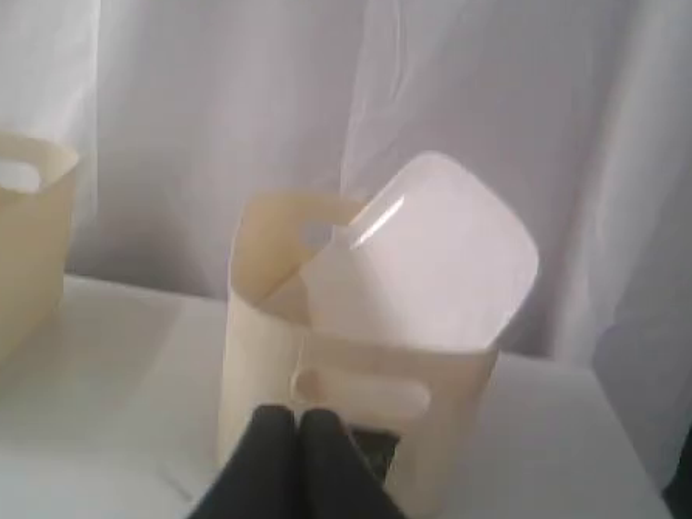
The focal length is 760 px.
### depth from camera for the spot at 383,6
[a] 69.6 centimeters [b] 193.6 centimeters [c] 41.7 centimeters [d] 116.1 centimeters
a

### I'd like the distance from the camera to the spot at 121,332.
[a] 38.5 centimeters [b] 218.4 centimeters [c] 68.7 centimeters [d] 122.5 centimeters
c

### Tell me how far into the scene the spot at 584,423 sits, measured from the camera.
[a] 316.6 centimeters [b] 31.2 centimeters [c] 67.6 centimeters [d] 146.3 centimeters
c

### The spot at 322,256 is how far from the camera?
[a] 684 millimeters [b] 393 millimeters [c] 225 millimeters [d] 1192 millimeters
a

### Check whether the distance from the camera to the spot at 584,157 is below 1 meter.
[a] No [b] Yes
b

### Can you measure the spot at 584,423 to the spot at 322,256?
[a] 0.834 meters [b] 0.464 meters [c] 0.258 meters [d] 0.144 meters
c

